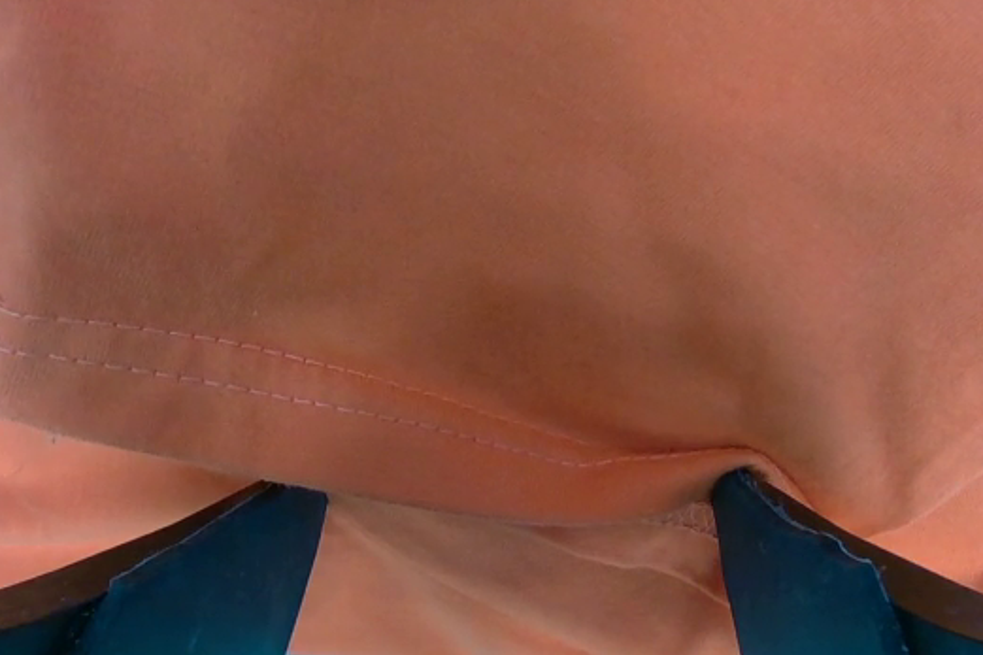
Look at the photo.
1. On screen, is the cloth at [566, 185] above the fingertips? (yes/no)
yes
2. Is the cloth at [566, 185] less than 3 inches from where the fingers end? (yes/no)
yes
